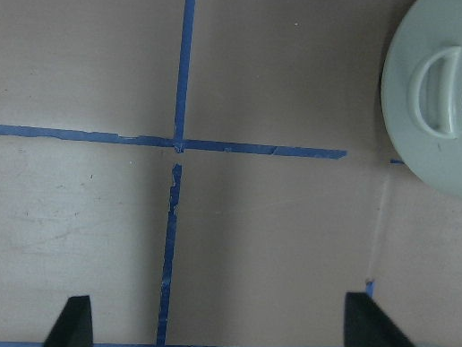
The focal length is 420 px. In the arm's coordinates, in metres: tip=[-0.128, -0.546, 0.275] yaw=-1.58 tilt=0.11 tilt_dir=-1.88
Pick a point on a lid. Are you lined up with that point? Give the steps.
Lid: pixel (423, 90)
Spot straight below the gripper: (168, 171)
Offset right in the picture ≈ 0.204 m
Offset up in the picture ≈ 0.078 m
Picture right, in the arm's axes = (cos(yaw), sin(yaw)) = (cos(-1.58), sin(-1.58)) = (-0.009, -1.000)
Picture up, in the arm's axes = (-sin(yaw), cos(yaw)) = (1.000, -0.009)
Move = offset right × picture right + offset up × picture up = 0.204 × (-0.009, -1.000) + 0.078 × (1.000, -0.009) = (0.076, -0.205) m
New position = tip + move = (-0.128, -0.546) + (0.076, -0.205) = (-0.052, -0.751) m
Distance to move = √(0.076² + (-0.205)²) = 0.219 m
Lined up (within 0.02 m)? 0.219 ≥ 0.02, so no
